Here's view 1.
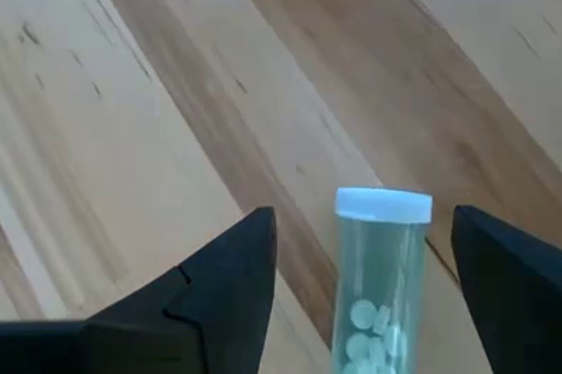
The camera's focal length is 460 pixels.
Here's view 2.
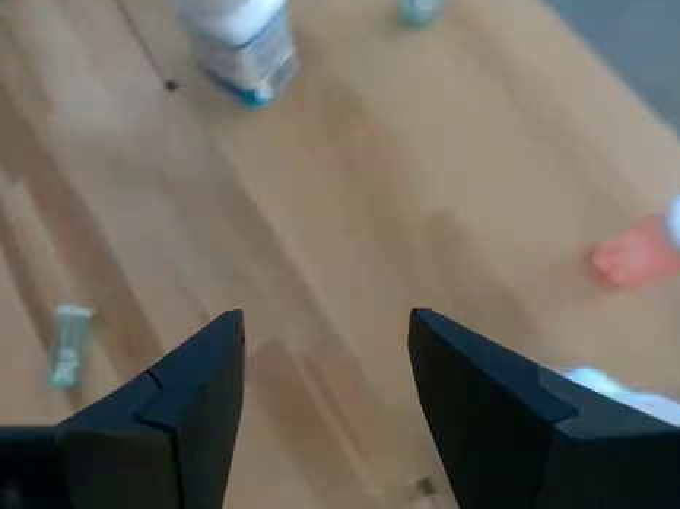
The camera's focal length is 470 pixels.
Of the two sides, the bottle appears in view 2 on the left.
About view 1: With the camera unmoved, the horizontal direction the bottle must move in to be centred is left.
